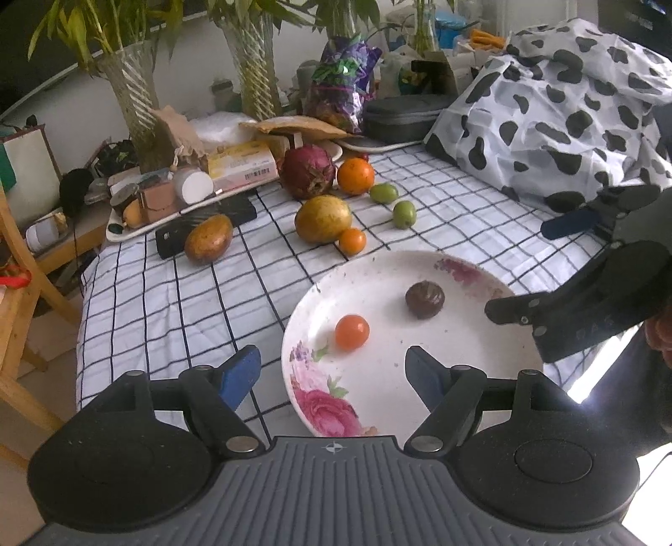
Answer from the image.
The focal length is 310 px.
Question: distance camera the spot at (484, 190)
A: 21.6cm
B: 84.0cm
C: 42.6cm
D: 11.0cm
Answer: C

Question: If I'm looking through this camera, how far away is the spot at (87, 158)?
A: 255.0cm
B: 138.3cm
C: 75.0cm
Answer: C

Question: I want to know how far the spot at (360, 51) is from the camera.
A: 21.7cm
B: 47.6cm
Answer: B

Question: Compare the spot at (186, 121) with the spot at (430, 56): which one is closer to the camera?
A: the spot at (186, 121)
B: the spot at (430, 56)
Answer: A

Question: Camera-to-spot at (296, 90) range?
A: 221.4cm
B: 83.3cm
C: 360.9cm
D: 135.8cm
Answer: B

Question: Please report the distance between the lens and the spot at (590, 226).
A: 33.1cm
B: 18.2cm
Answer: B

